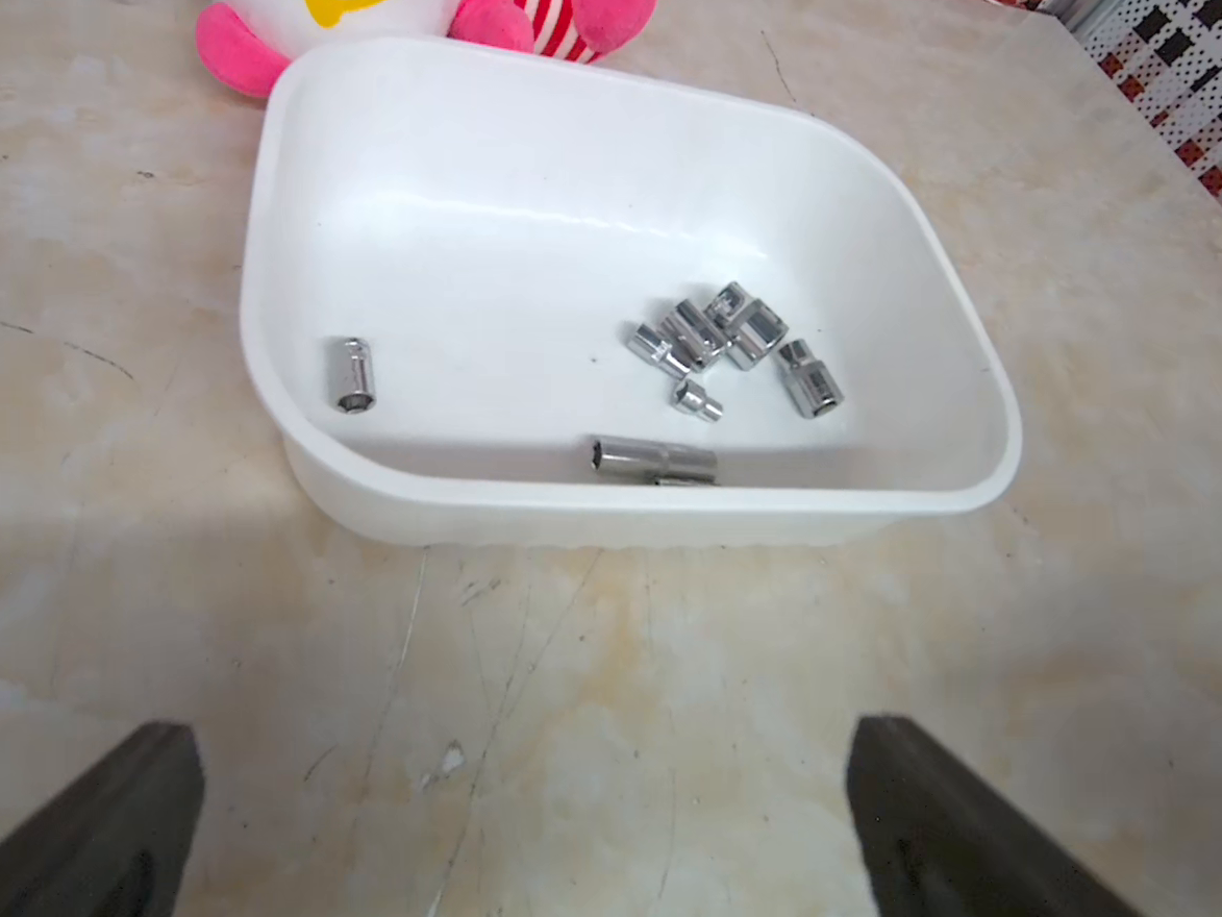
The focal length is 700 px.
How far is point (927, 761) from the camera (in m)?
0.08
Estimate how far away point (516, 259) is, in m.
0.29
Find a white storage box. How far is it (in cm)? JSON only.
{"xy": [493, 202], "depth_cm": 29.6}
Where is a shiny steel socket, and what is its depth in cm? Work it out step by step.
Location: (813, 389)
Endpoints: (787, 343), (826, 412)
Size in pixels = sqrt((826 - 787)^2 + (412 - 343)^2) = 79 px
Actual size: about 3.1 cm
Distance from the camera = focal length * actual size / size in pixels = 700 * 3.1 / 79 = 27.5 cm
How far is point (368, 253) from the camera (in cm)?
27.2
